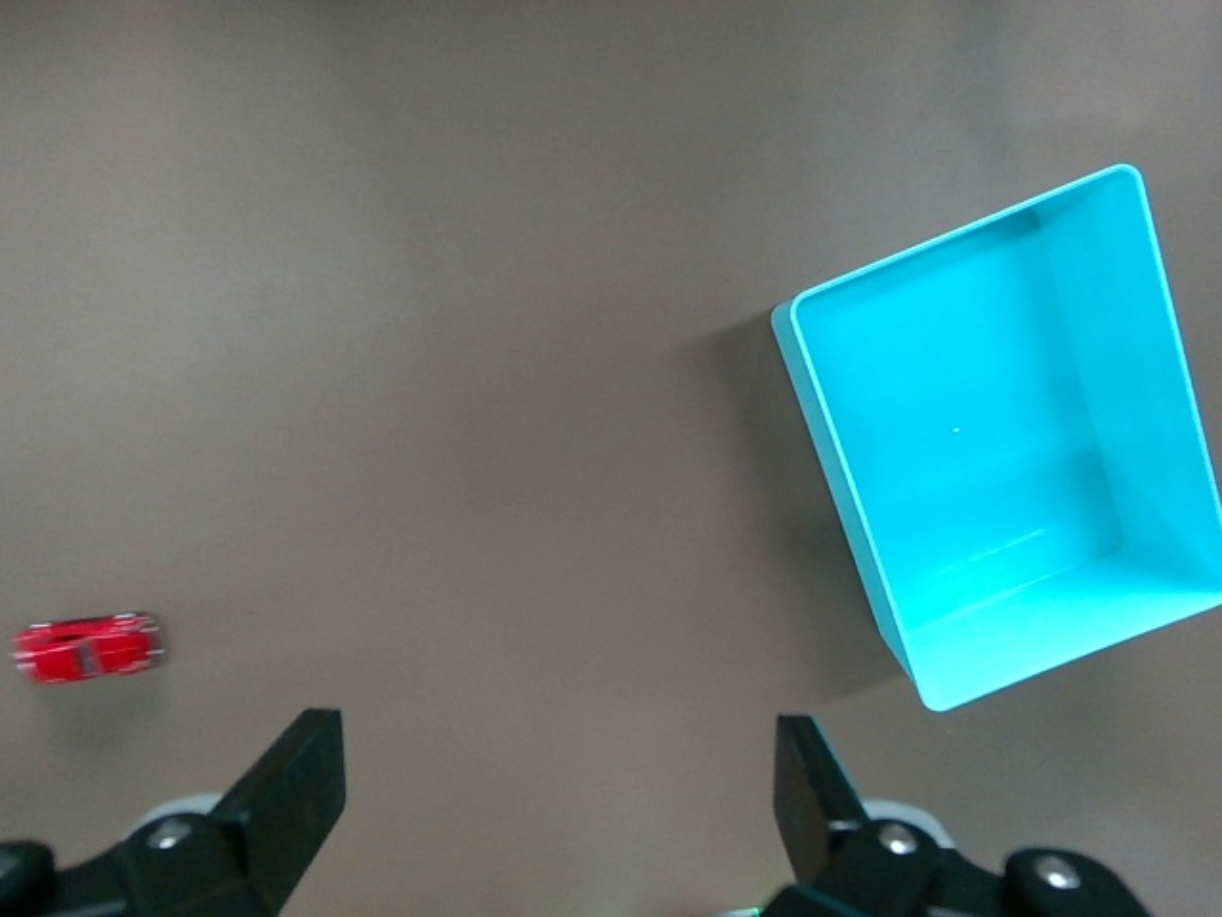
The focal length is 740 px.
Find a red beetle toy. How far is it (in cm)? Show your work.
Pixel: (121, 644)
Edge pixels: (84, 620), (91, 677)
Size in the image = √((91 - 84)² + (677 - 620)²) = 57 px
Real size ≈ 3.7 cm
Distance from the camera = focal length × real size / size in the image = 740 × 3.7 / 57 = 48.0 cm
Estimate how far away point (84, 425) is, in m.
0.465
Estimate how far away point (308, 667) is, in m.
0.502
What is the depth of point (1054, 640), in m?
0.475
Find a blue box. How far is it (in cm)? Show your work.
Pixel: (990, 377)
Edge pixels: (950, 234), (1096, 650)
Size in the image = √((1096 - 950)² + (650 - 234)²) = 441 px
Real size ≈ 28.1 cm
Distance from the camera = focal length × real size / size in the image = 740 × 28.1 / 441 = 47.2 cm
